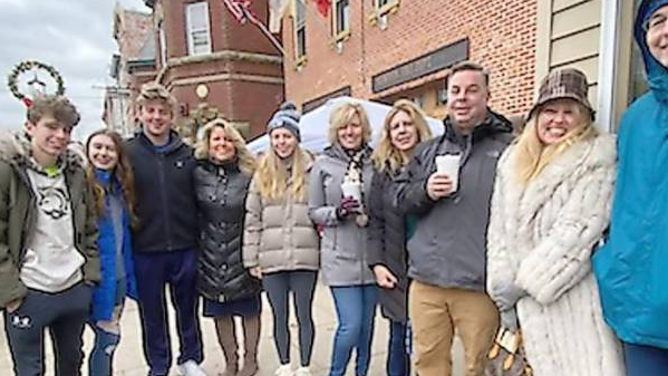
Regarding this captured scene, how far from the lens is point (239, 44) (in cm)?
1624

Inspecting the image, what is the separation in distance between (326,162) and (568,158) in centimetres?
149

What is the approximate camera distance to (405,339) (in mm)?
2716

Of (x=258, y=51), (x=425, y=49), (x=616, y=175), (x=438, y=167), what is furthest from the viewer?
(x=258, y=51)

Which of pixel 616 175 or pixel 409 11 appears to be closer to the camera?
pixel 616 175

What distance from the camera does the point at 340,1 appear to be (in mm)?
11159

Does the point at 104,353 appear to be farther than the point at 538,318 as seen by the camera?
Yes

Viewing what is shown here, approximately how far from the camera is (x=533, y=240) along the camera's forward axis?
1.78 metres

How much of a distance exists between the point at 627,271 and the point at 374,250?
1.38 m

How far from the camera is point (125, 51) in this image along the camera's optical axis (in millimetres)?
28043

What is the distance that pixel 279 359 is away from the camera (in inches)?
140

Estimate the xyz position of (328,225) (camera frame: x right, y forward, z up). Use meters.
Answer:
(-0.03, 2.80, -0.23)

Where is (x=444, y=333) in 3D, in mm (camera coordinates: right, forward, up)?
(558, 2336, -731)

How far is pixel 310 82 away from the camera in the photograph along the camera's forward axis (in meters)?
13.1

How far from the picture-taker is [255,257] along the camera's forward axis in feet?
9.92

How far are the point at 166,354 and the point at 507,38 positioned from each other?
5.61 meters

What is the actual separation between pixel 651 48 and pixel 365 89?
29.3 ft

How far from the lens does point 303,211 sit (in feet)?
9.71

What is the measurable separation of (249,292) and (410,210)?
1.42 metres

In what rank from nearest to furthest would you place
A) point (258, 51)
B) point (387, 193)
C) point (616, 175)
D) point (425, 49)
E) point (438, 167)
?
point (616, 175), point (438, 167), point (387, 193), point (425, 49), point (258, 51)

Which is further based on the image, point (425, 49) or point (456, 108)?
point (425, 49)

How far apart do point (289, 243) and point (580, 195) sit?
69.2 inches

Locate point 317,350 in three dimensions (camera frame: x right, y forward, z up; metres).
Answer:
(-0.13, 3.92, -1.35)
